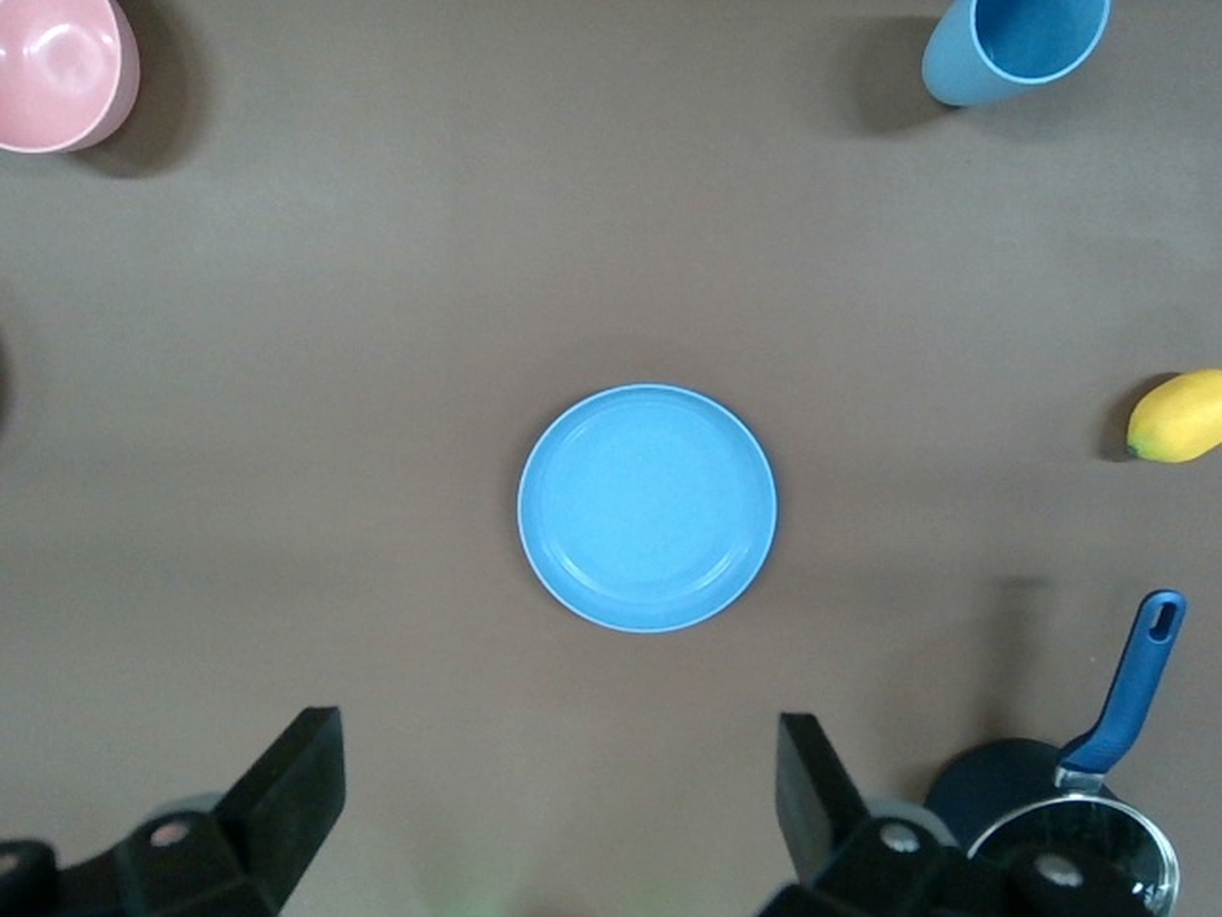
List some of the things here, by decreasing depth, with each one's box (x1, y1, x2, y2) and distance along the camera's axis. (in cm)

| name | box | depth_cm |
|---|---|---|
| blue plate | [517, 384, 777, 632] | 58.5 |
| blue saucepan | [926, 590, 1186, 917] | 58.1 |
| yellow lemon | [1127, 369, 1222, 462] | 53.4 |
| pink bowl | [0, 0, 139, 153] | 52.3 |
| blue cup | [922, 0, 1111, 107] | 43.5 |

